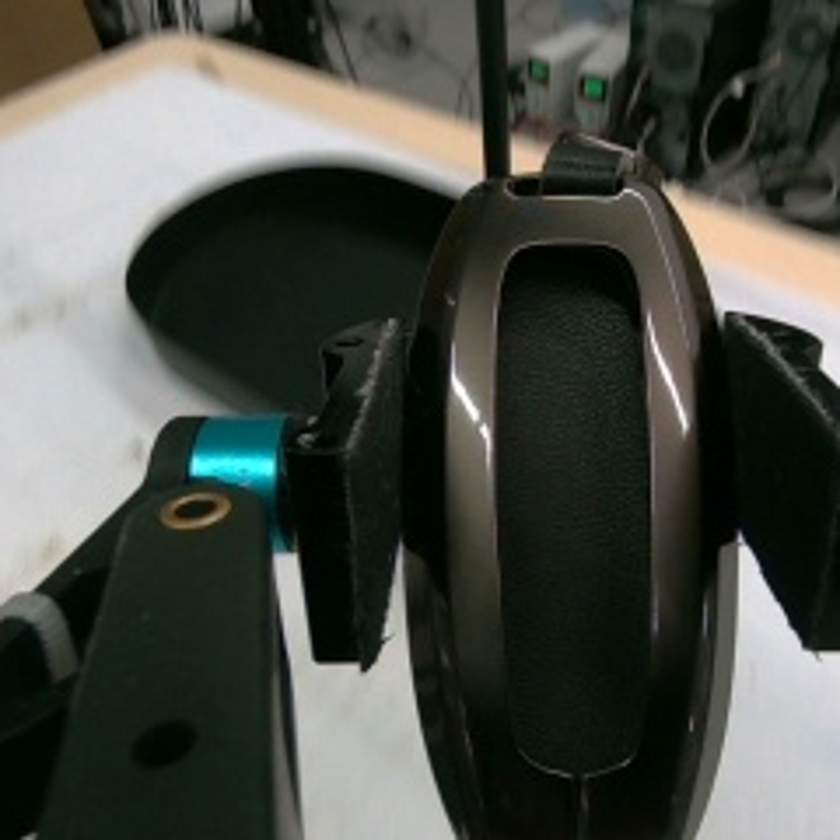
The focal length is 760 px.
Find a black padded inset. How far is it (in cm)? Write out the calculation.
Location: (558, 509)
Edge pixels: (574, 253), (574, 775)
Size in the image = 775 - 253 = 522 px
Real size ≈ 6.5 cm
Distance from the camera = focal length · real size / size in the image = 760 · 6.5 / 522 = 9.5 cm
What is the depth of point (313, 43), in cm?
151.3
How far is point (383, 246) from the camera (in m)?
0.399
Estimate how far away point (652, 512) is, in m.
0.093
